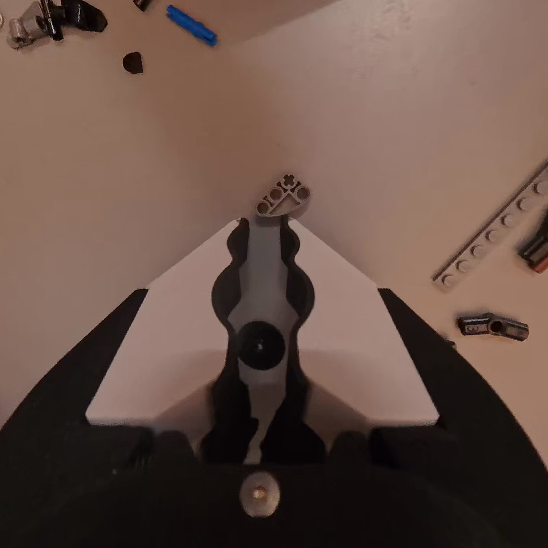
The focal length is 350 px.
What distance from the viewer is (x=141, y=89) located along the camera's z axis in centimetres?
15.2

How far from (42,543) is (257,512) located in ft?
0.092

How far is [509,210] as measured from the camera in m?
0.138

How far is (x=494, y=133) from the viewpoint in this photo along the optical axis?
0.136m

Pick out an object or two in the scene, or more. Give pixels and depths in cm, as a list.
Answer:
- grey curved panel [282,197]: 15.0 cm

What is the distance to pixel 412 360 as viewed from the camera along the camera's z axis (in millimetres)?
77

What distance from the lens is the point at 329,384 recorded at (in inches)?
2.80

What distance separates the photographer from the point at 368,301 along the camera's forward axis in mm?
92

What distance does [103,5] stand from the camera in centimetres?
14.6

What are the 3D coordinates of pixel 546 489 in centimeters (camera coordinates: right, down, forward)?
(4.2, 3.3, 5.7)

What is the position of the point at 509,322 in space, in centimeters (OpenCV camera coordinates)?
(9.5, 1.8, 14.4)

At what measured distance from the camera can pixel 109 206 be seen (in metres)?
0.165
